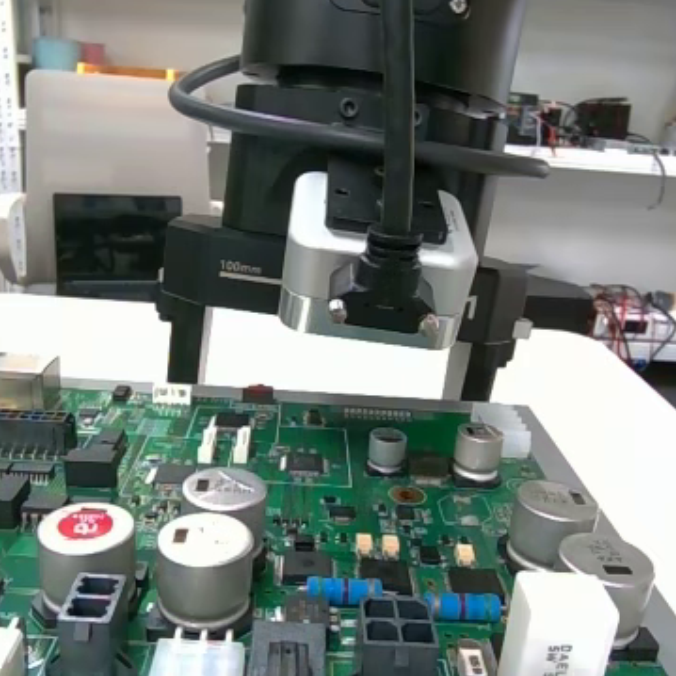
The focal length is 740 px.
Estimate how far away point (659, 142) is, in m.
2.781
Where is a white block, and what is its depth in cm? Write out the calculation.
Location: (554, 637)
Edges: (504, 646), (606, 665)
Size in the image = √((606 − 504)² + (665 − 646)²) = 104 px
Real size ≈ 1.6 cm
Depth = focal length × real size ÷ size in the image = 740 × 1.6 ÷ 104 = 11.4 cm
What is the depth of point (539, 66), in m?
2.717
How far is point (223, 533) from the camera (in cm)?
14.7
